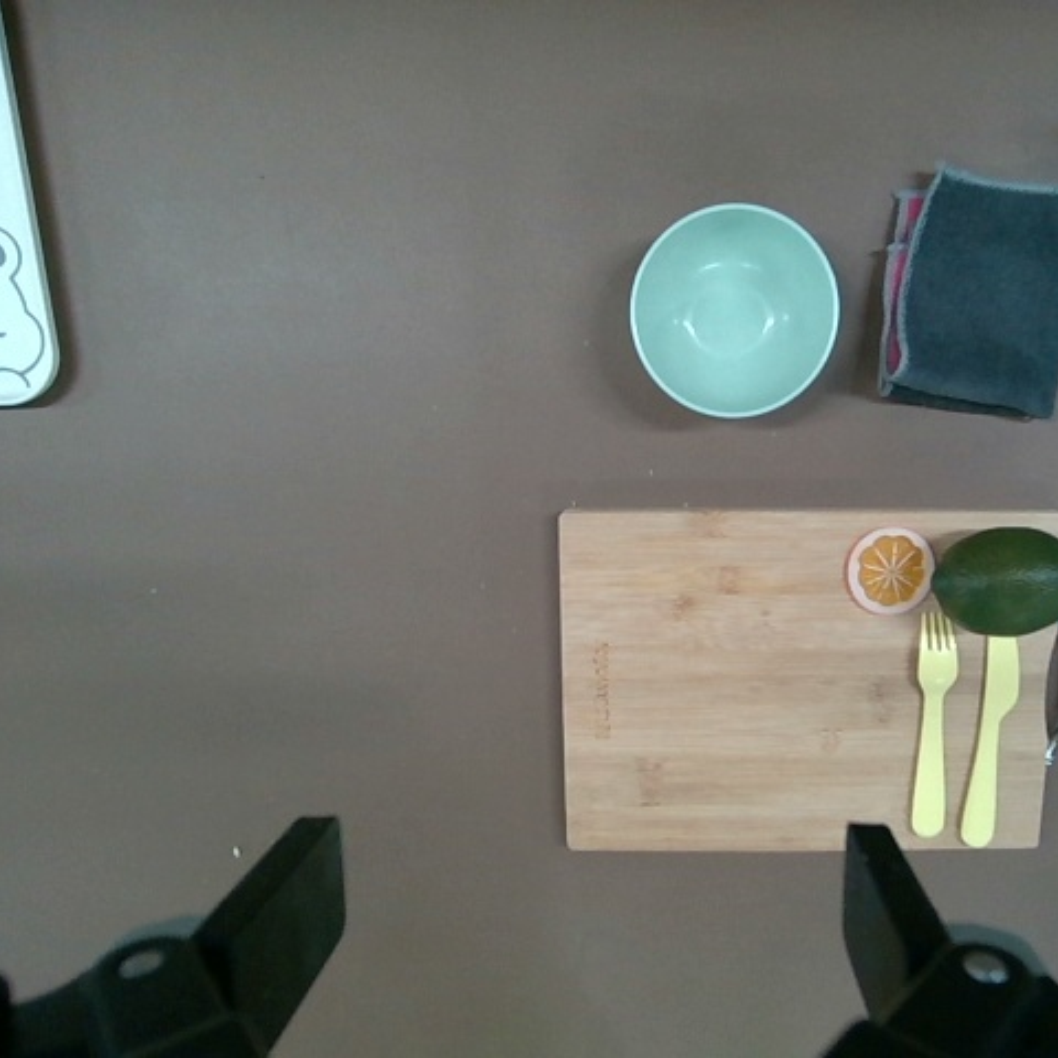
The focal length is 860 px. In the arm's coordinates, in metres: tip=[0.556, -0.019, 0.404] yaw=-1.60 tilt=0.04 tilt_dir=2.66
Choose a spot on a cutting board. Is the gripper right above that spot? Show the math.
Cutting board: at (743, 706)
Where the gripper would land: (645, 533)
Gap right in the image ≈ 0.065 m
Gap up in the image ≈ -0.119 m
Image right, in the arm's axes = (cos(yaw), sin(yaw)) = (cos(-1.60), sin(-1.60)) = (-0.029, -1.000)
Image up, in the arm's axes = (-sin(yaw), cos(yaw)) = (1.000, -0.029)
Move = gap right × image right + gap up × image up = 0.065 × (-0.029, -1.000) + (-0.119) × (1.000, -0.029) = (-0.121, -0.062) m
Target = tip + move = (0.556, -0.019) + (-0.121, -0.062) = (0.435, -0.081) m
Distance to move = √((-0.121)² + (-0.062)²) = 0.136 m
Lined up (within 0.02 m)? 0.136 ≥ 0.02, so no
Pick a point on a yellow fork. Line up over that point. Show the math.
Yellow fork: at (940, 638)
Where the gripper would land: (645, 533)
Gap right in the image ≈ 0.192 m
Gap up in the image ≈ -0.071 m
Image right, in the arm's axes = (cos(yaw), sin(yaw)) = (cos(-1.60), sin(-1.60)) = (-0.029, -1.000)
Image up, in the arm's axes = (-sin(yaw), cos(yaw)) = (1.000, -0.029)
Move = gap right × image right + gap up × image up = 0.192 × (-0.029, -1.000) + (-0.071) × (1.000, -0.029) = (-0.077, -0.190) m
Target = tip + move = (0.556, -0.019) + (-0.077, -0.190) = (0.479, -0.209) m
Distance to move = √((-0.077)² + (-0.190)²) = 0.205 m
Already lined up (within 0.02 m)? 0.205 ≥ 0.02, so no
